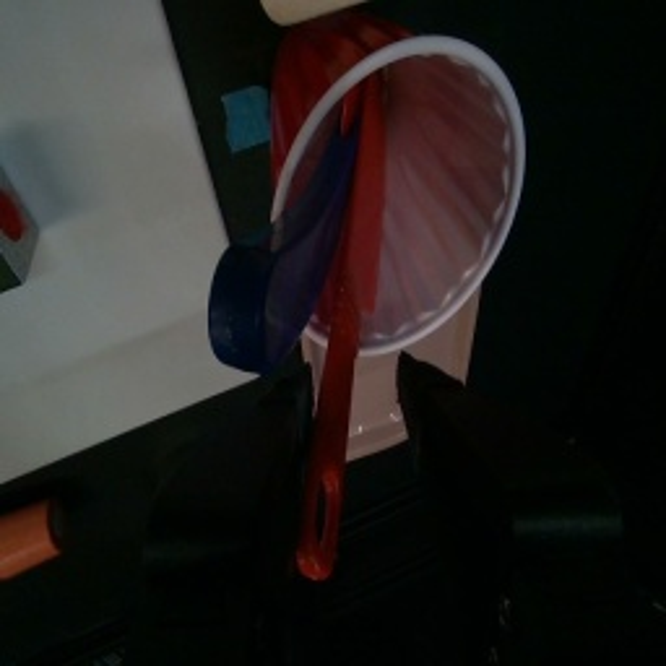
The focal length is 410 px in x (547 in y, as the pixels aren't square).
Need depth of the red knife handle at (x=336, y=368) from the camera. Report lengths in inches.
About 6 inches from the camera.

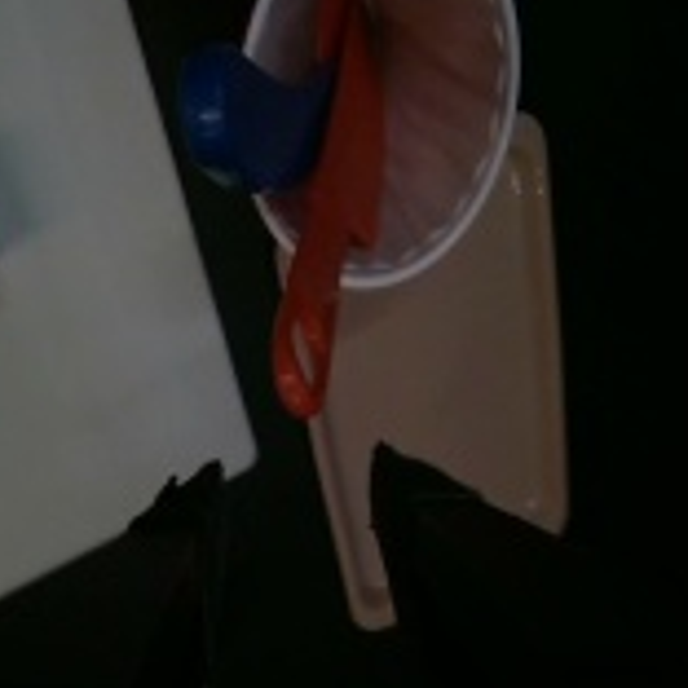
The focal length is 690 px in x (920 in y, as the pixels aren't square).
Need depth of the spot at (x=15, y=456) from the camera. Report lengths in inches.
About 14 inches from the camera.

